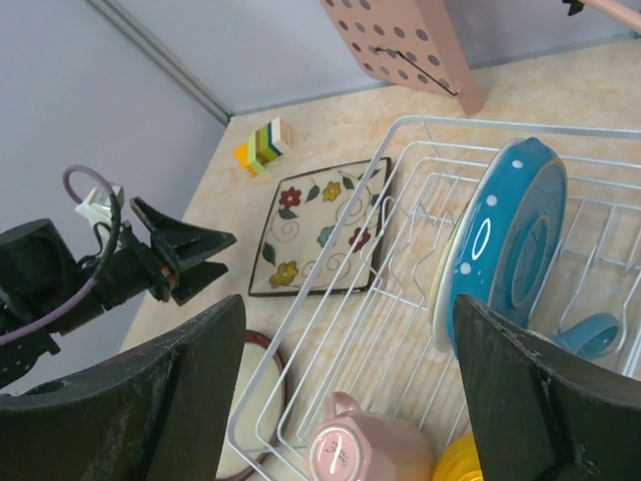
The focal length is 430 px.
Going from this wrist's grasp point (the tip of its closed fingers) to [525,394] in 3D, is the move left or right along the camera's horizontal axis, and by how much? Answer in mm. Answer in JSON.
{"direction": "right", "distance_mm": 31}

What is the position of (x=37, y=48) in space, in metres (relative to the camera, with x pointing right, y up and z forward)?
(-0.466, 0.318, 0.759)

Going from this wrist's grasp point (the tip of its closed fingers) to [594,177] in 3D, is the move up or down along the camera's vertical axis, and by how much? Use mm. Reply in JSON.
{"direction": "up", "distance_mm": 92}

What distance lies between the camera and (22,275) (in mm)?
434

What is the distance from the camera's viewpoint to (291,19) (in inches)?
28.72

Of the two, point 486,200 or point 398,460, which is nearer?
point 486,200

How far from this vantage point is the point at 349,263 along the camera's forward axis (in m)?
0.583

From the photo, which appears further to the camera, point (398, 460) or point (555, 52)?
point (555, 52)

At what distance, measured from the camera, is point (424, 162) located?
23.88 inches

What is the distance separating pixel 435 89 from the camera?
0.646 m

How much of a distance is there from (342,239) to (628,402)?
1.820ft

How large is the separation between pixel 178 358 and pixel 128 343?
31.04 inches

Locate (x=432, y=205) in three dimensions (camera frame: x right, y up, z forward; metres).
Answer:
(0.149, 0.046, 0.563)

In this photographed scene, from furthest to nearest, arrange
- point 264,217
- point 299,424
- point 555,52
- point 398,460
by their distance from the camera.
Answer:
point 264,217 > point 555,52 > point 299,424 > point 398,460

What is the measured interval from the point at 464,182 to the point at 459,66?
5.91 inches

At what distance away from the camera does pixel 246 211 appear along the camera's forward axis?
789 mm

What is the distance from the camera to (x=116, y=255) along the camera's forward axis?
505 mm

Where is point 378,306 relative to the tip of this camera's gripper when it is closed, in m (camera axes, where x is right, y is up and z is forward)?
(0.063, -0.061, 0.390)

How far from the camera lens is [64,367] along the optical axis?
0.799m

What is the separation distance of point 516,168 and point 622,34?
0.404m

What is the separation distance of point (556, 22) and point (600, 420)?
0.646 meters

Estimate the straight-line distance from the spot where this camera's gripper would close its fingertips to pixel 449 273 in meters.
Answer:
0.165

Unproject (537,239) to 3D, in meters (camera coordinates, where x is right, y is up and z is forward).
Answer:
(0.176, 0.000, 0.335)

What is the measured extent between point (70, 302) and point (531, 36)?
25.86 inches

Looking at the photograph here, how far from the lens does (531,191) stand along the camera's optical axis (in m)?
0.291

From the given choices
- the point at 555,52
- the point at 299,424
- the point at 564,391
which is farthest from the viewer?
the point at 555,52

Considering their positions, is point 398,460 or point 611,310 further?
point 611,310
